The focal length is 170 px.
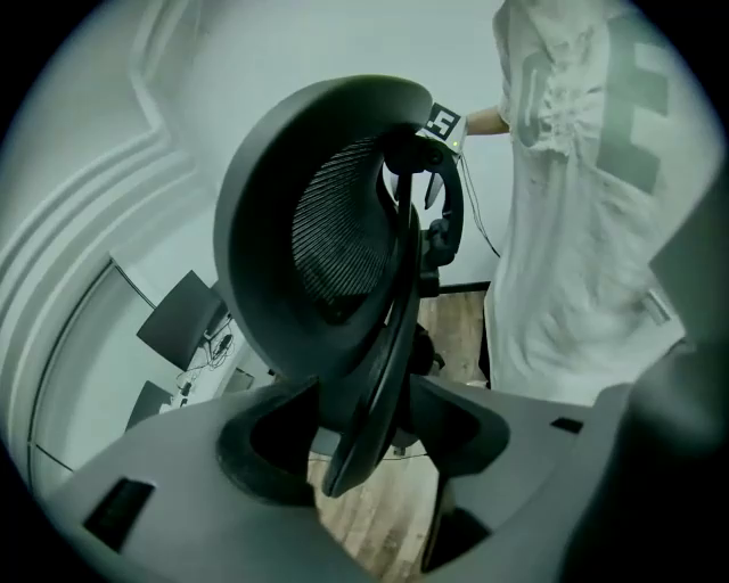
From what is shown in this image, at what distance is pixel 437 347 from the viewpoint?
43.46 inches

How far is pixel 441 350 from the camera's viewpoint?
108.3 centimetres

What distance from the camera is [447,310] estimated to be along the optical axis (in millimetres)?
1270
